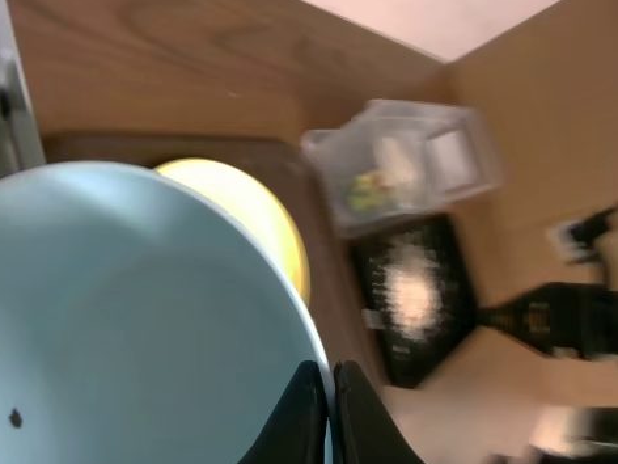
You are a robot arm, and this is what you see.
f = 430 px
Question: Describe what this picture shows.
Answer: A large pale blue rounded object fills the foreground above dark gripper tips, with a yellow object, a clear container and a black tray-like item blurred behind it.

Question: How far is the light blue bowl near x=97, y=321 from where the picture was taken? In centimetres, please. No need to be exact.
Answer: 14 centimetres

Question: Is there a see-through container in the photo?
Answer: Yes

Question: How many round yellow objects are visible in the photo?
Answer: One

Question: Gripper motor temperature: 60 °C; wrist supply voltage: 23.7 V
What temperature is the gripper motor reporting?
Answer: 60 °C

